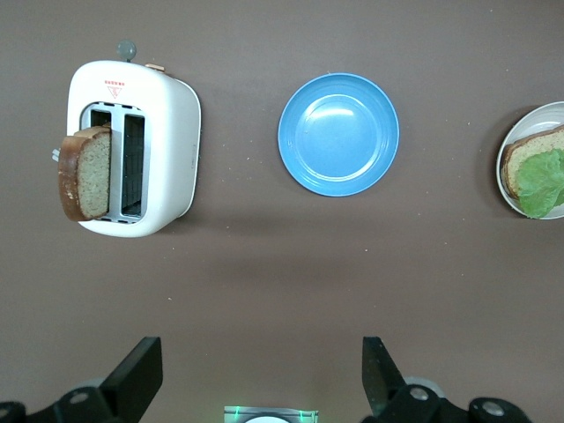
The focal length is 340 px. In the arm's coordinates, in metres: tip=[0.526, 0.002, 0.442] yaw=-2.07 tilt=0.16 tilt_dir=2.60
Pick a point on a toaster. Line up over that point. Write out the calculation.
Toaster: pixel (152, 110)
Spot straight below the gripper: (280, 187)
Offset right in the picture: about -0.152 m
Offset up in the picture: about 0.126 m
Picture right, in the arm's axes = (cos(yaw), sin(yaw)) = (cos(-2.07), sin(-2.07)) = (-0.479, -0.878)
Picture up, in the arm's axes = (-sin(yaw), cos(yaw)) = (0.878, -0.479)
Move = offset right * picture right + offset up * picture up = -0.152 * (-0.479, -0.878) + 0.126 * (0.878, -0.479) = (0.183, 0.073) m
Goal = tip + move = (0.526, 0.002) + (0.183, 0.073) = (0.709, 0.075) m
Length of the move = sqrt(0.183^2 + 0.073^2) = 0.197 m
Lined up already (within 0.02 m)? 0.197 >= 0.02, so no
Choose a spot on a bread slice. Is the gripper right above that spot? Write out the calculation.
Bread slice: pixel (85, 150)
Spot straight below the gripper: (280, 187)
Offset right in the picture: about -0.209 m
Offset up in the picture: about 0.083 m
Picture right, in the arm's axes = (cos(yaw), sin(yaw)) = (cos(-2.07), sin(-2.07)) = (-0.479, -0.878)
Picture up, in the arm's axes = (-sin(yaw), cos(yaw)) = (0.878, -0.479)
Move = offset right * picture right + offset up * picture up = -0.209 * (-0.479, -0.878) + 0.083 * (0.878, -0.479) = (0.173, 0.144) m
Goal = tip + move = (0.526, 0.002) + (0.173, 0.144) = (0.699, 0.146) m
Length of the move = sqrt(0.173^2 + 0.144^2) = 0.225 m
Lined up (within 0.02 m)? 0.225 >= 0.02, so no
